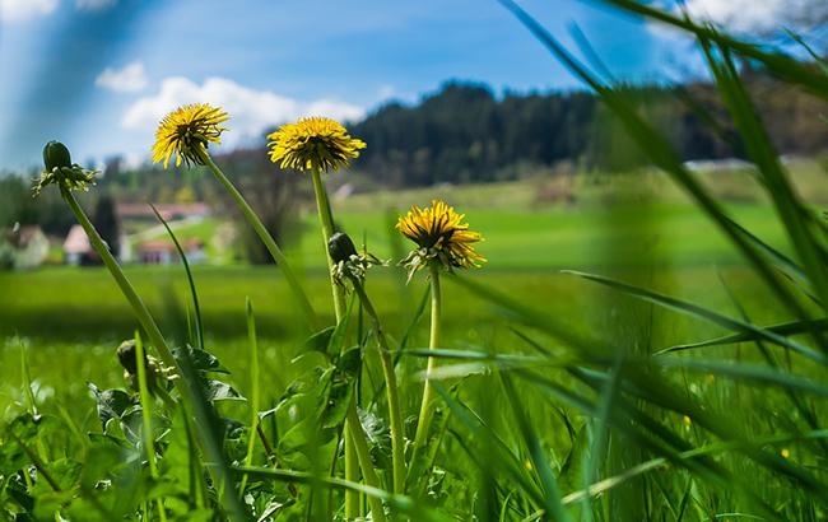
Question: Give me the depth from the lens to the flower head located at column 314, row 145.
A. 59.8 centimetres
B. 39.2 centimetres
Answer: A.

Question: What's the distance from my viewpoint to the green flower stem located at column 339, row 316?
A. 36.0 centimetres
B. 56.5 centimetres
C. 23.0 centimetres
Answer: B.

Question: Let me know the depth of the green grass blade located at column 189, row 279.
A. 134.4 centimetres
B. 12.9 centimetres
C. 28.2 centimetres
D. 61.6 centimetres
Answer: D.

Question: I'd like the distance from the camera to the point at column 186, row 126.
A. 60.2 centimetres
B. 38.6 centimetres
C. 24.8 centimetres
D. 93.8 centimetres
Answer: A.

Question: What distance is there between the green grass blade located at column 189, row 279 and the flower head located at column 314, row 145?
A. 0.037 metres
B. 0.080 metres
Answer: B.

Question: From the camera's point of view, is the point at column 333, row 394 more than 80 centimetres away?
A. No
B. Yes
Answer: A.

